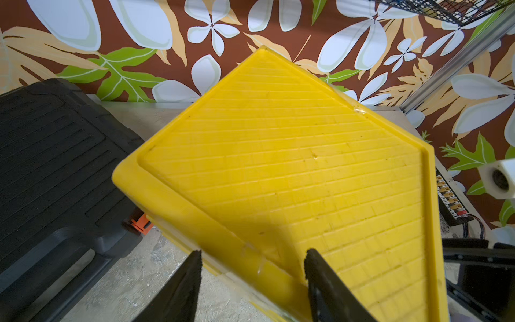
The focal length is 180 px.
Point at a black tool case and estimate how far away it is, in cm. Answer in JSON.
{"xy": [67, 213], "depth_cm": 20.5}
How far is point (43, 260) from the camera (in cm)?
19.3
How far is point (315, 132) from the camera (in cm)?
16.0
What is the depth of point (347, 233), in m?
0.118
